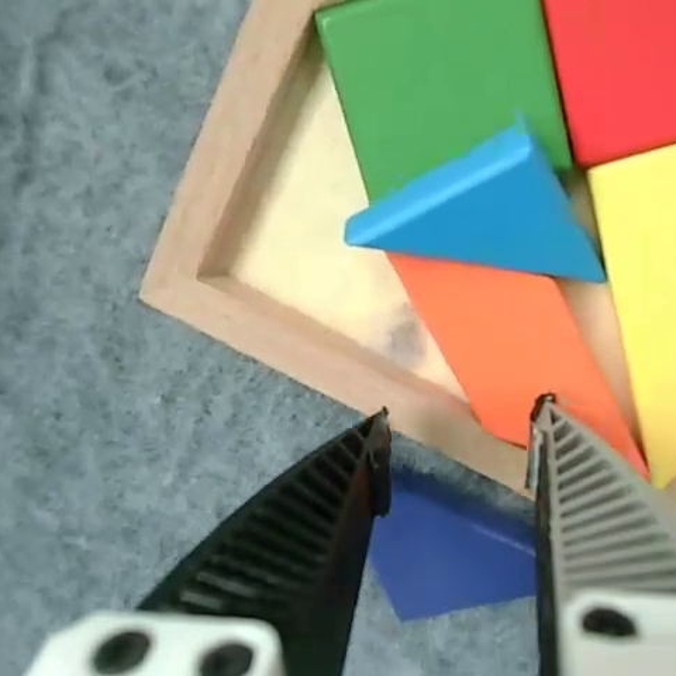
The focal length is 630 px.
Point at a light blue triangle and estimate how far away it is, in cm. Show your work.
Position in the image: (492, 207)
Opposite edges: (474, 263), (492, 137)
Size in pixels = √((492 − 474)² + (263 − 137)²) = 127 px
Physical size ≈ 2.0 cm
Distance = focal length × physical size ÷ size in pixels = 630 × 2.0 ÷ 127 = 9.9 cm
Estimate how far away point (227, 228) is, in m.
0.115
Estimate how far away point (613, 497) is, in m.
0.097
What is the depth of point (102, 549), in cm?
15.6
